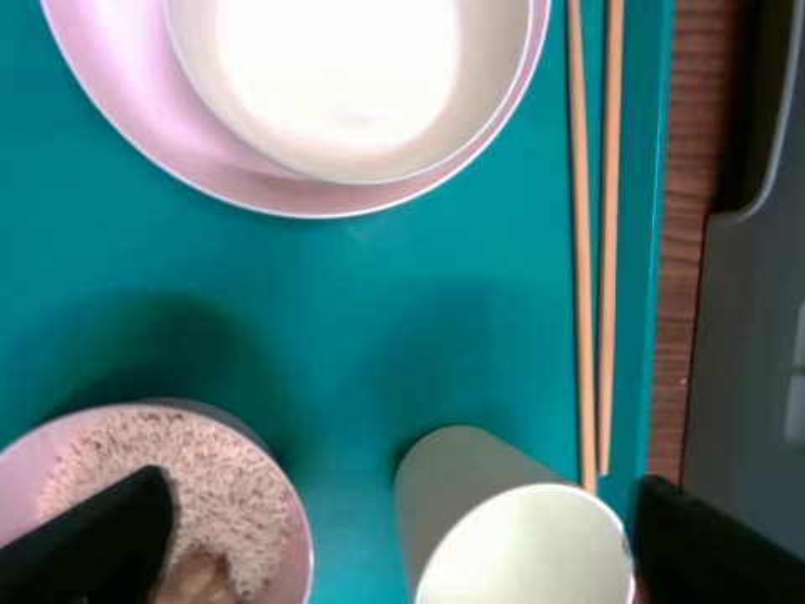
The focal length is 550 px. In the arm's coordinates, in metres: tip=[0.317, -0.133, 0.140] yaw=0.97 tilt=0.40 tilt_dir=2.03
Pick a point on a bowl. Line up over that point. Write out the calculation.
Bowl: pixel (359, 86)
Where the gripper would land: (333, 346)
Error right in the picture: about 0.010 m
Error up in the picture: about 0.107 m
Picture right, in the arm's axes = (cos(yaw), sin(yaw)) = (cos(0.97), sin(0.97)) = (0.565, 0.825)
Picture up, in the arm's axes = (-sin(yaw), cos(yaw)) = (-0.825, 0.565)
Move = error right * picture right + error up * picture up = 0.010 * (0.565, 0.825) + 0.107 * (-0.825, 0.565) = (-0.083, 0.069) m
New position = tip + move = (0.317, -0.133) + (-0.083, 0.069) = (0.234, -0.064) m
Distance to move = sqrt((-0.083)^2 + 0.069^2) = 0.108 m
Lined up to begin with (within 0.02 m)? 0.108 >= 0.02, so no
